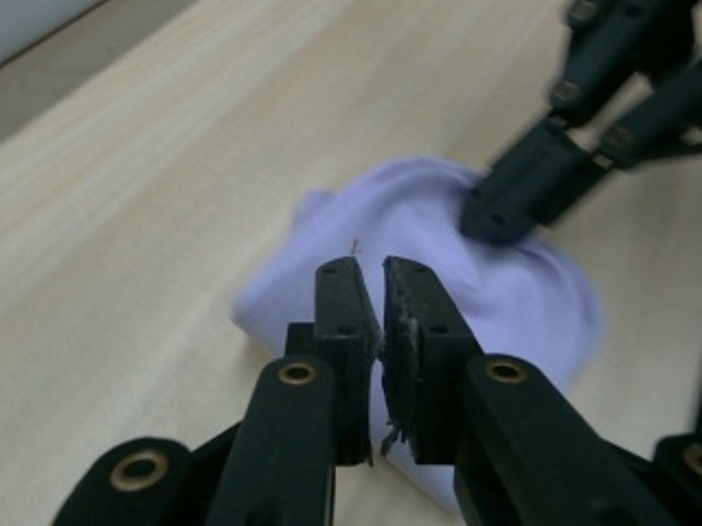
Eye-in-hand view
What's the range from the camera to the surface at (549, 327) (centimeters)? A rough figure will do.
14 cm
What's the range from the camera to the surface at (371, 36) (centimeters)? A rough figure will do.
22 cm
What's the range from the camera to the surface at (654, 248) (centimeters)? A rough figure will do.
18 cm
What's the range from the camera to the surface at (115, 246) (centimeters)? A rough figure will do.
15 cm
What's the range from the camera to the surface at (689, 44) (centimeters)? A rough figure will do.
13 cm
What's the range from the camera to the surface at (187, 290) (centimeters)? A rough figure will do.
15 cm
